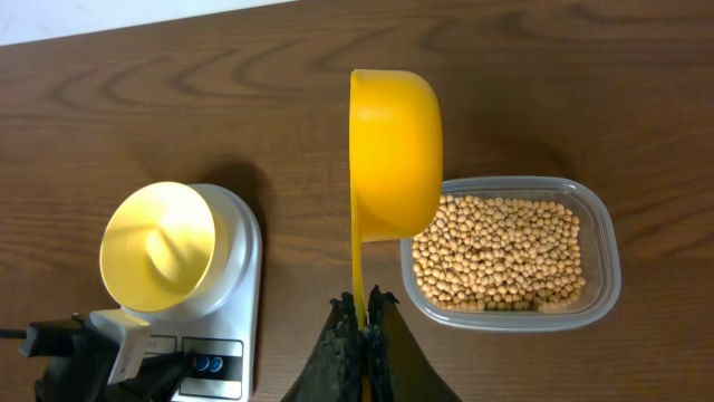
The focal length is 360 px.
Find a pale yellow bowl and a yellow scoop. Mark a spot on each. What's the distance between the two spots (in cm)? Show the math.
Pale yellow bowl: pixel (164, 241), depth ≈ 37.4 cm
Yellow scoop: pixel (393, 155), depth ≈ 10.9 cm
Difference across the image ≈ 21.6 cm
Depth difference = 37.4 − 10.9 = 26.5 cm
Distance = √(difference across the image² + depth difference²) = √(21.6² + 26.5²) = 34.2 cm
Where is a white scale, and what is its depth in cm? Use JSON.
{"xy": [206, 329], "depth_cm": 35.8}
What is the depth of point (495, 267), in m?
0.30
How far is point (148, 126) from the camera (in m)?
0.47
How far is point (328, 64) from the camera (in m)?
0.45
